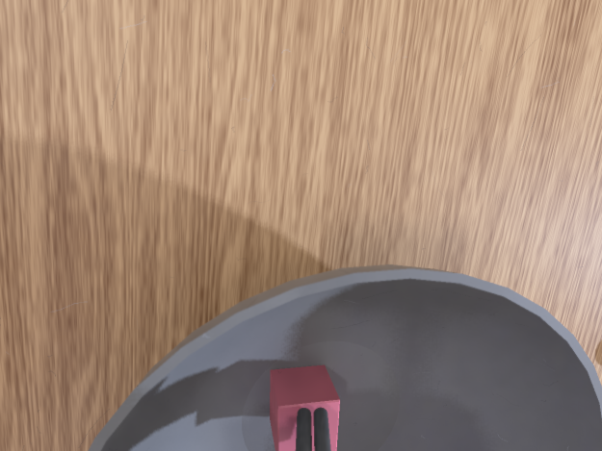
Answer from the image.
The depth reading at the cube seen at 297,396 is 16.1 cm.
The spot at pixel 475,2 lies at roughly 16.1 cm from the camera.
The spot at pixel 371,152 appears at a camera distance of 16.8 cm.
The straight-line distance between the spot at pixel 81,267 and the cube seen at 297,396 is 10.1 cm.
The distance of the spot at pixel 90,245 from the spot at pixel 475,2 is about 18.4 cm.
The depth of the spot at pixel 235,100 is 15.1 cm.
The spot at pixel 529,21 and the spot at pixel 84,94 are 18.2 cm apart.
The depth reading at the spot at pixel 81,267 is 15.5 cm.
